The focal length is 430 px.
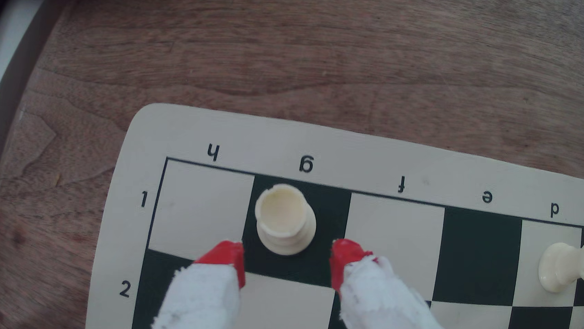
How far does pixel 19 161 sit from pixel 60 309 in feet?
0.258

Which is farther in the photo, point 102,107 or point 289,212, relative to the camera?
point 102,107

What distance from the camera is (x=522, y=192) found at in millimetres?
155

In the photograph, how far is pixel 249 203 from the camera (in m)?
0.160

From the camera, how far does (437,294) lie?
14.6 cm

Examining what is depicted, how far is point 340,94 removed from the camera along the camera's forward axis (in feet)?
0.564

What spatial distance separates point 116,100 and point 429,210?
14.3cm

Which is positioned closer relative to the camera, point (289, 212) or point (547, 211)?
point (289, 212)

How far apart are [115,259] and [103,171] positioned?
0.039 m

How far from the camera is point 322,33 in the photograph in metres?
0.181

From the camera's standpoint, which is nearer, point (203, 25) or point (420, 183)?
point (420, 183)

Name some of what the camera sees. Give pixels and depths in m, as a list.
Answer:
- rook (284, 220): 0.130 m

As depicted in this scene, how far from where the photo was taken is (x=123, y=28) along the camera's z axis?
190 millimetres

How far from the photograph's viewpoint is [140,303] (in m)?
0.151

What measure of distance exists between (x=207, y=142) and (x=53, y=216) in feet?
0.270

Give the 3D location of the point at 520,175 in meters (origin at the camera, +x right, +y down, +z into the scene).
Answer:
(0.097, 0.004, 0.157)

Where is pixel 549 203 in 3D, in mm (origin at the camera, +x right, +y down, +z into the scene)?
(113, 17, 153)

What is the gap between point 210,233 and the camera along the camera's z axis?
0.518 feet
